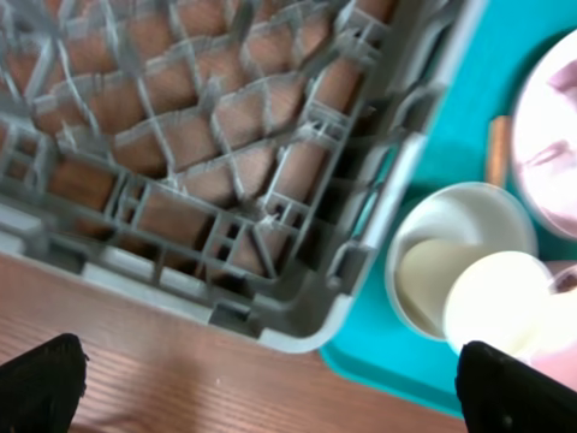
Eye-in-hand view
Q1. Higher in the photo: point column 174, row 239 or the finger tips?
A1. point column 174, row 239

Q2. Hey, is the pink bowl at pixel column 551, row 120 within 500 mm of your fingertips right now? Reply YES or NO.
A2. YES

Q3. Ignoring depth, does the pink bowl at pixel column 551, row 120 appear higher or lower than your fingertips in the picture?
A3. higher

